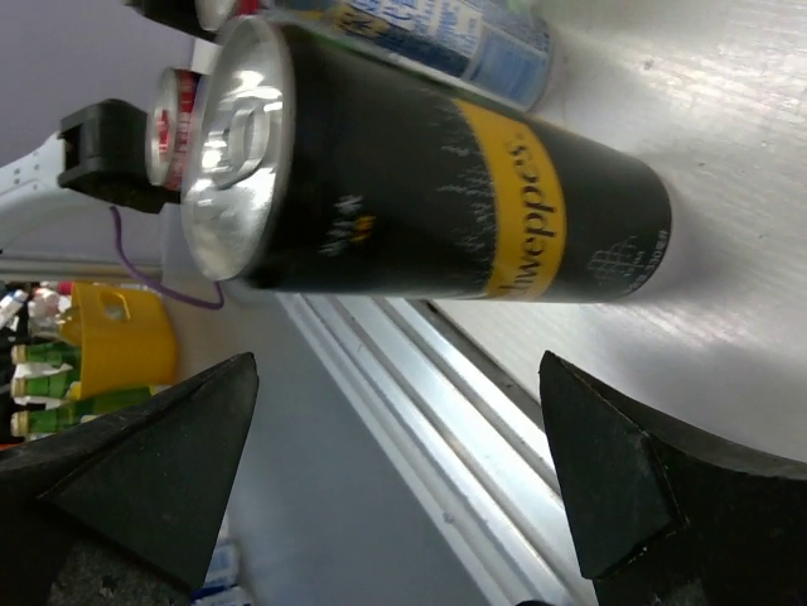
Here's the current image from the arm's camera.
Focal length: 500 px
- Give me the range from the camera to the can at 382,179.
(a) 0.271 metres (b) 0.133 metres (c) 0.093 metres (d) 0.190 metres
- (c)
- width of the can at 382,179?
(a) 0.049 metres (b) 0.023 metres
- (a)
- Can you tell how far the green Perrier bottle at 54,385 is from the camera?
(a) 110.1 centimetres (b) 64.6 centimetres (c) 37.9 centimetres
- (b)
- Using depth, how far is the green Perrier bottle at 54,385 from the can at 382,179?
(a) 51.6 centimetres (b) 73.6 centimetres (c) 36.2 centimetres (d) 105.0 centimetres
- (b)
